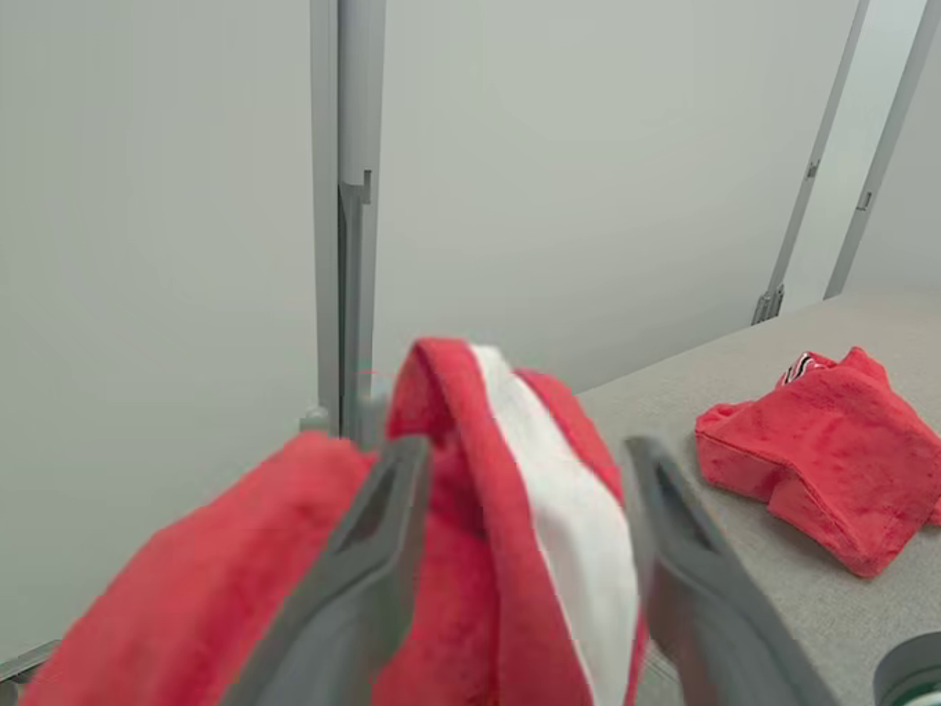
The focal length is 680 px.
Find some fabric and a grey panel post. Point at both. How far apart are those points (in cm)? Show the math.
Fabric: at (829, 451), depth ≈ 45.2 cm
Grey panel post: at (854, 237), depth ≈ 142.7 cm
Offset in the image plane ≈ 60.4 cm
Depth offset = 142.7 − 45.2 = 97.5 cm
Straight-line distance = √(offset in the image plane² + depth offset²) = √(60.4² + 97.5²) = 114.7 cm
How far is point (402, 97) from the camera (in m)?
0.674
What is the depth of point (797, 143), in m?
1.315
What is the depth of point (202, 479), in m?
0.695
